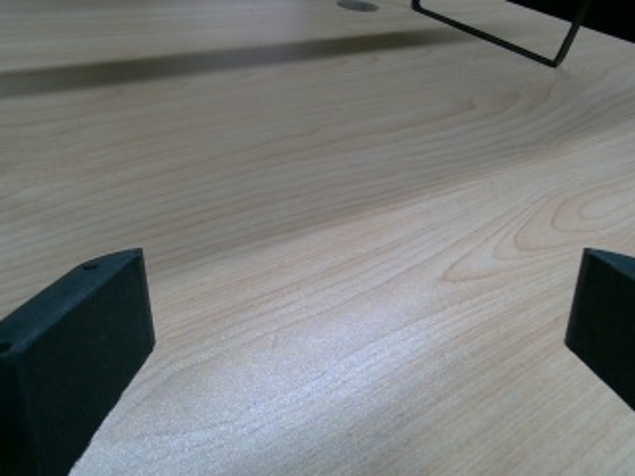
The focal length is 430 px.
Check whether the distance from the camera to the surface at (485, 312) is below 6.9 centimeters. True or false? False.
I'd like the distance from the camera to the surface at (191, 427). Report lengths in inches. 3.7 inches.
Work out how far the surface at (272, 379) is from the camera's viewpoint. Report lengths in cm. 10.5 centimeters.
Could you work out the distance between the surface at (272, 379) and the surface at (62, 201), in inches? 4.0 inches.
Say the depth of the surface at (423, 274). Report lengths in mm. 138 millimeters.
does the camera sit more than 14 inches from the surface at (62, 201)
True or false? False.
